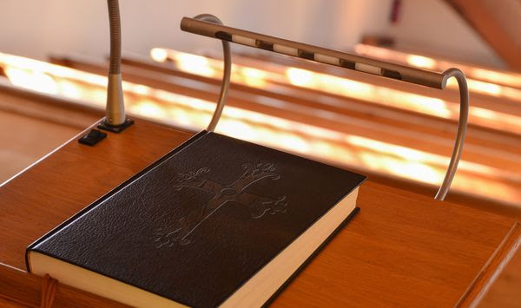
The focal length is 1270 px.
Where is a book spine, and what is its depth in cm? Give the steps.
Position in the image: (108, 194)
Endpoints: (25, 253), (204, 130)
Apparent size = √((204 − 25)² + (253 − 130)²) = 217 px
True size ≈ 24.7 cm
Distance = focal length × true size ÷ apparent size = 1270 × 24.7 ÷ 217 = 144.6 cm
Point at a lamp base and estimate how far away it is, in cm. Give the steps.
Position in the image: (115, 127)
Endpoints: (97, 127), (133, 123)
Apparent size = √((133 − 97)² + (127 − 123)²) = 36 px
True size ≈ 5.1 cm
Distance = focal length × true size ÷ apparent size = 1270 × 5.1 ÷ 36 = 179.9 cm
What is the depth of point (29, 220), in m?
1.57
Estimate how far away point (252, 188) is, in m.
1.58
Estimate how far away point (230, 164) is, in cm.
163.9
